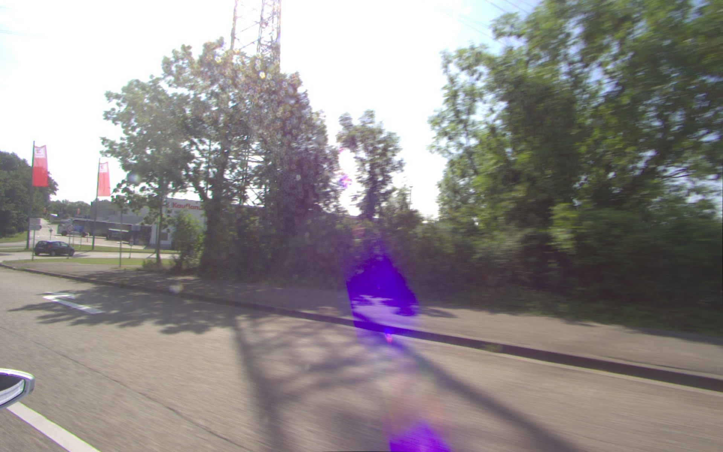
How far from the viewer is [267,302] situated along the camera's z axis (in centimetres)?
790

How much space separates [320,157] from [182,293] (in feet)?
20.0

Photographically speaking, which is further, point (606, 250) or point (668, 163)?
point (668, 163)

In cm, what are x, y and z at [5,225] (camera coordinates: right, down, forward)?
(-6478, -122, 6714)

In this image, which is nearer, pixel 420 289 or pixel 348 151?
pixel 420 289

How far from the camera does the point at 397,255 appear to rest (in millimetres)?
9047

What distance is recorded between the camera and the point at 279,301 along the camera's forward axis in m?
7.95

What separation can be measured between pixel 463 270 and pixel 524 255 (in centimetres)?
148

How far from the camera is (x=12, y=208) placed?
223 ft

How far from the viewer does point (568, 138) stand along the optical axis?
9.36m

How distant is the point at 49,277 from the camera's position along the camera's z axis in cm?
1439

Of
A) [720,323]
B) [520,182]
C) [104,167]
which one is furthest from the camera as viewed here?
[104,167]

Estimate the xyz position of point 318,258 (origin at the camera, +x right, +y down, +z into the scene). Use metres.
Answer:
(-1.25, 0.71, 10.71)

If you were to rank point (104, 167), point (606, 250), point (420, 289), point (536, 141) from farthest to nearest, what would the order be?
point (104, 167), point (536, 141), point (420, 289), point (606, 250)

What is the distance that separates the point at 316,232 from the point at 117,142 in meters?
9.26

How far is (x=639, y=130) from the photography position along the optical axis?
8.58 m

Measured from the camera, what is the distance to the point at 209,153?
15.7 m

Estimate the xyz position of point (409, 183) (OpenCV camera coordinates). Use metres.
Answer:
(2.28, -2.31, 17.92)

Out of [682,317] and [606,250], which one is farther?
[606,250]

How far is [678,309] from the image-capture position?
586 centimetres

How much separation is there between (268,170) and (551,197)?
8.01m

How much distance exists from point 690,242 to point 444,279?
13.8 ft

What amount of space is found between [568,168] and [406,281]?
4.35 meters
